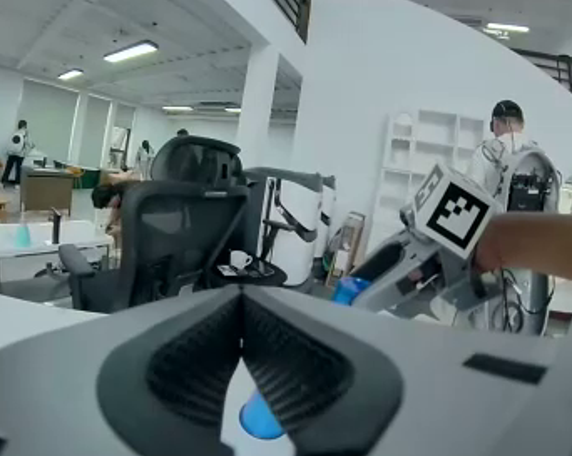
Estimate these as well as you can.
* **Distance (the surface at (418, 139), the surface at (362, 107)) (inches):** 28.7
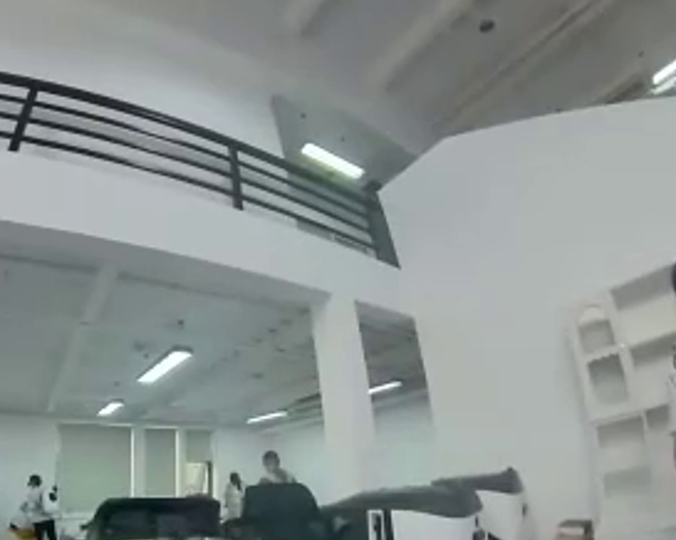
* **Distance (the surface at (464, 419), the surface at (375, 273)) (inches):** 49.2
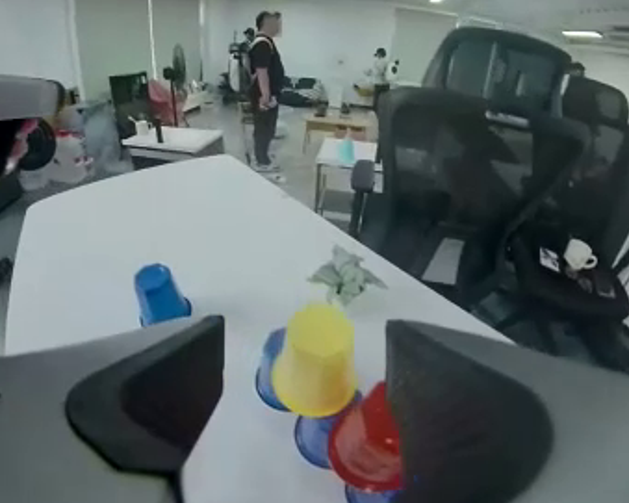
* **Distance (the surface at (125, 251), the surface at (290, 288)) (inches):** 12.3
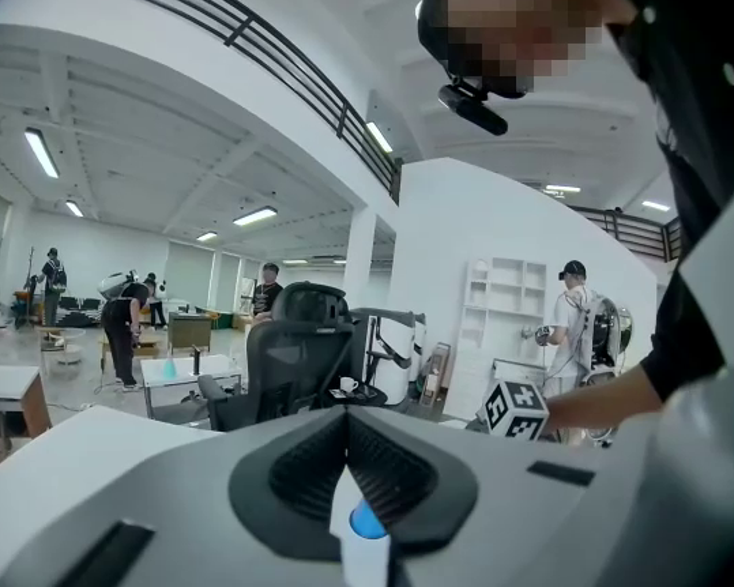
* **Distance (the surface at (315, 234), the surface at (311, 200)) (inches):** 60.0
